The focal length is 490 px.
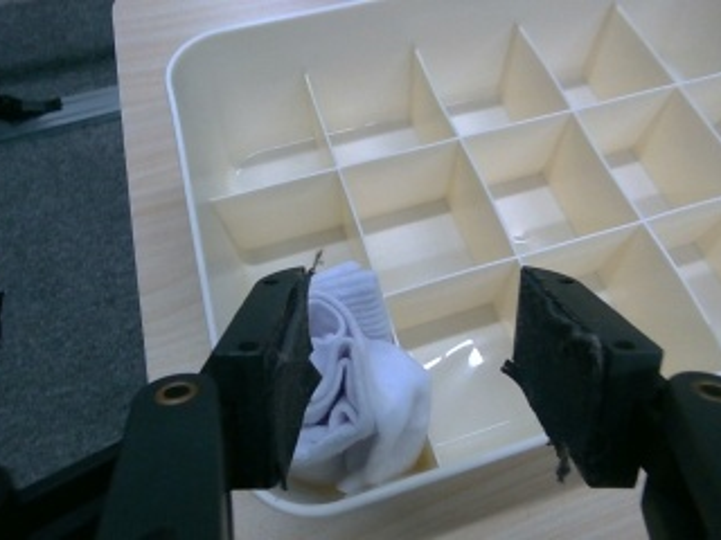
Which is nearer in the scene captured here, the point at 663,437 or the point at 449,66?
the point at 663,437

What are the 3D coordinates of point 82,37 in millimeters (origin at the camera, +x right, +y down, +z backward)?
(-703, -590, -1247)

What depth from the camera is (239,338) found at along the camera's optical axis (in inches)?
3.03

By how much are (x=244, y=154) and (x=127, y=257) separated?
0.778 meters

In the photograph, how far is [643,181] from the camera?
26.6 centimetres

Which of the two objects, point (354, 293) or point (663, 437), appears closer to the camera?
point (663, 437)

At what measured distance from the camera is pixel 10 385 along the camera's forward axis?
0.853 m

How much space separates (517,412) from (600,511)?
1.96 inches

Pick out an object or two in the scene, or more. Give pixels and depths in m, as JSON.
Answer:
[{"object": "divided box", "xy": [526, 192], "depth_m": 0.264}, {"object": "rolled white sock", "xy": [366, 381], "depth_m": 0.147}]

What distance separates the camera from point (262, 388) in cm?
7.3

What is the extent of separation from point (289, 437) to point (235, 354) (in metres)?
0.020

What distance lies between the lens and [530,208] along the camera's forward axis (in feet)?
0.852

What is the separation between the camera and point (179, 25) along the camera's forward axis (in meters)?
0.326

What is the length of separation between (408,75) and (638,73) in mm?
123

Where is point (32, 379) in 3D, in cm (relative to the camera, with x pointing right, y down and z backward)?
(-56.8, 19.0, -85.7)

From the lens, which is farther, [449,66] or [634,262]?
[449,66]

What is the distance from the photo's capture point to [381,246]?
0.253m

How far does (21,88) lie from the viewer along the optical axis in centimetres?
117.3
